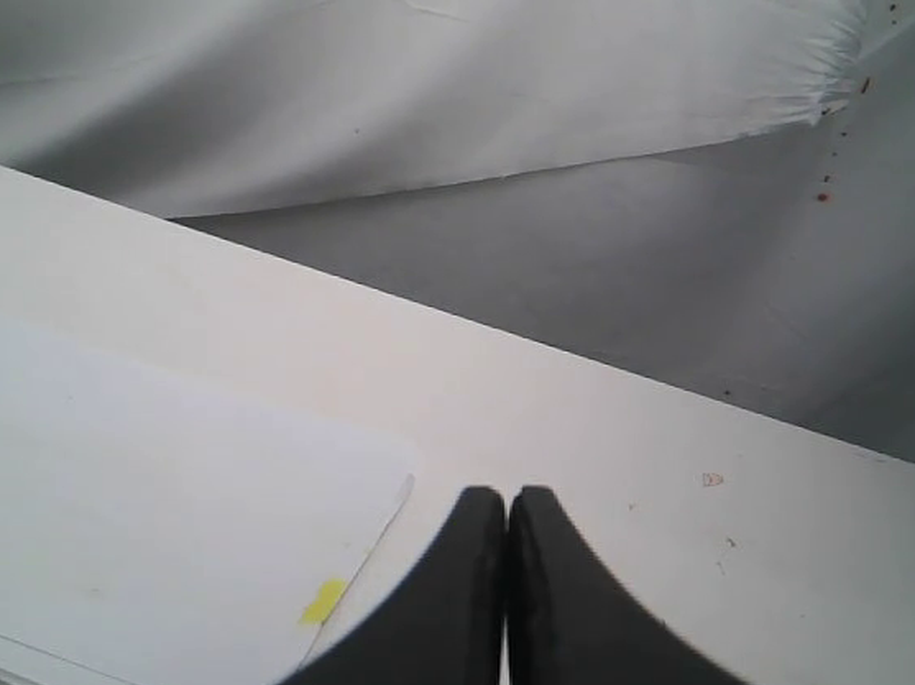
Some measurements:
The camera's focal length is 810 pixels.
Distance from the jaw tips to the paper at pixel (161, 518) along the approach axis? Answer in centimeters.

24.8 cm

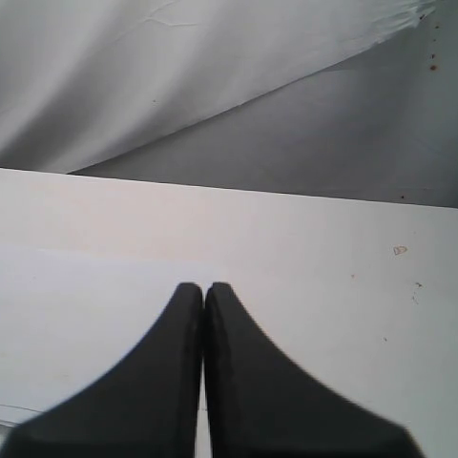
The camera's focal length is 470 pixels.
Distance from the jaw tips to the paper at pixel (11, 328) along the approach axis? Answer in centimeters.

27.1 cm

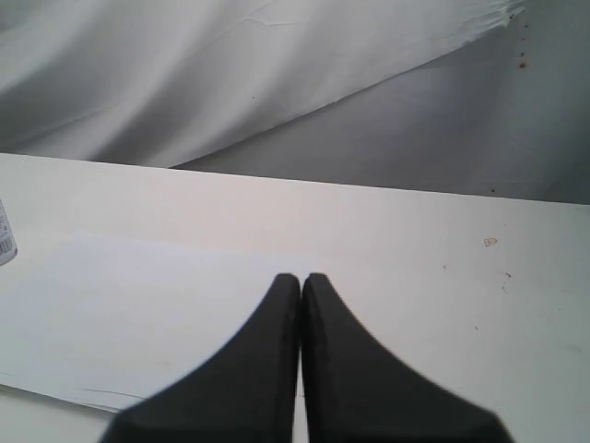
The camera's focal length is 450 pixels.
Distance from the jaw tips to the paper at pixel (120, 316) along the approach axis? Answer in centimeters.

27.3 cm

